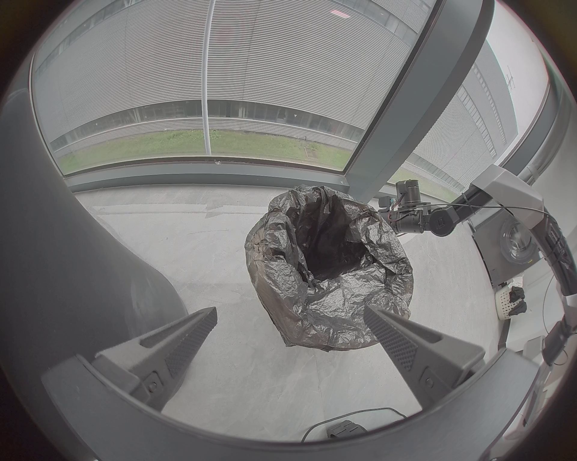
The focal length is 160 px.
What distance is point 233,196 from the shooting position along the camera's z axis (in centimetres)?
49.9

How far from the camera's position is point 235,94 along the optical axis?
1.123 feet

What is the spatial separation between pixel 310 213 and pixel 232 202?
33.2cm

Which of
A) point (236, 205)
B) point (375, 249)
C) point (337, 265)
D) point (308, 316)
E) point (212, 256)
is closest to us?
point (308, 316)

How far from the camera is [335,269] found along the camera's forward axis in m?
0.311

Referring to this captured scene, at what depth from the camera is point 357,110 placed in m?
0.417

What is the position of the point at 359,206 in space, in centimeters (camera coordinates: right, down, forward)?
(11.9, -4.1, 24.8)

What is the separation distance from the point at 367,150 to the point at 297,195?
1.526 ft

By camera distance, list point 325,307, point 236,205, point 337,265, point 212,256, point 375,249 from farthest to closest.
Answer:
1. point 236,205
2. point 212,256
3. point 337,265
4. point 375,249
5. point 325,307

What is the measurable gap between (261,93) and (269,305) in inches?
20.36

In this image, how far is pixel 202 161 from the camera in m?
0.486

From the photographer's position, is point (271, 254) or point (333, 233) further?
point (333, 233)

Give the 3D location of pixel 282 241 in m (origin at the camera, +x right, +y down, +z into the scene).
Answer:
(-0.006, 0.011, 0.172)

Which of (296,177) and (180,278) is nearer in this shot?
(180,278)

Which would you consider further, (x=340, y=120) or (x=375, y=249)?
(x=340, y=120)

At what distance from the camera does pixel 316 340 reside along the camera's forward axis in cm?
13.1

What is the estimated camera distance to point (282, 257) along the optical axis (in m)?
0.169

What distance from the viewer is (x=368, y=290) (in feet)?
0.688

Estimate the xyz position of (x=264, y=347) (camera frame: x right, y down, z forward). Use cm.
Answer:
(-5.5, 26.4, 30.1)

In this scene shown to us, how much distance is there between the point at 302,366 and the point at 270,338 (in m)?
0.105

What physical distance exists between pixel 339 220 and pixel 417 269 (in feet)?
1.903

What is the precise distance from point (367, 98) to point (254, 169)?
0.461 metres

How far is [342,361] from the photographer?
31.5 centimetres
